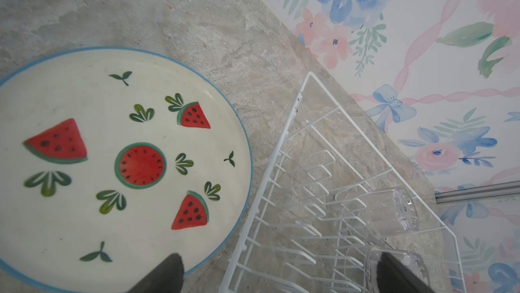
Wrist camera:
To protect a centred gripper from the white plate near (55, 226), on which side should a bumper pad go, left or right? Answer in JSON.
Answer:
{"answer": "left"}
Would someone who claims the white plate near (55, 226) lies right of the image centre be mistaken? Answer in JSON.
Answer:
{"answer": "yes"}
